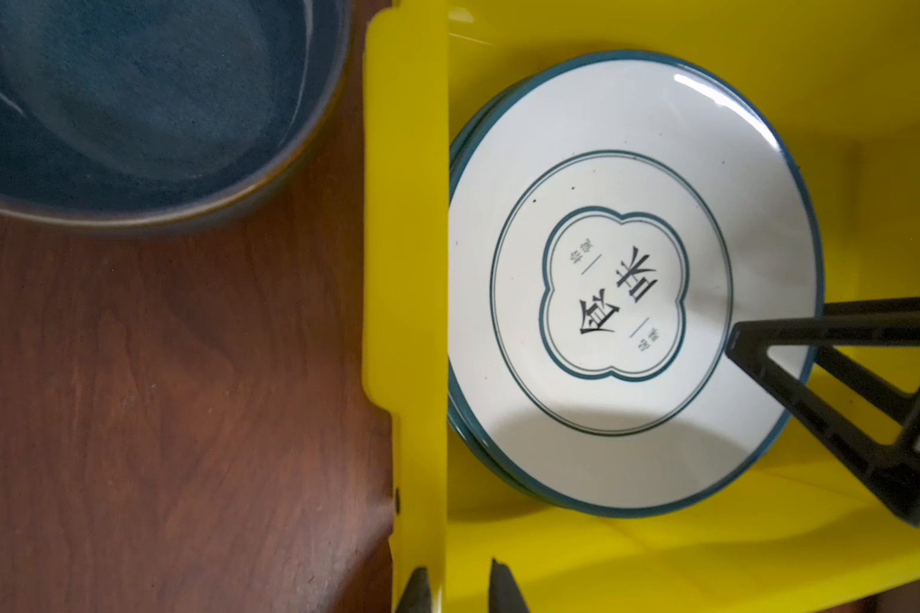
Prompt: A card covers exactly one half of the image, left or right. Which half must it be if the part of the blue bowl at (x=98, y=106) is showing? Return JSON.
Response: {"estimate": "right"}

Prompt: In photo terms, if a rope tied to the lettered plate at (x=632, y=222) is pulled rightwards, does the lettered plate at (x=632, y=222) move away from the centre or toward the centre? Return JSON.
Response: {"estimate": "away from the centre"}

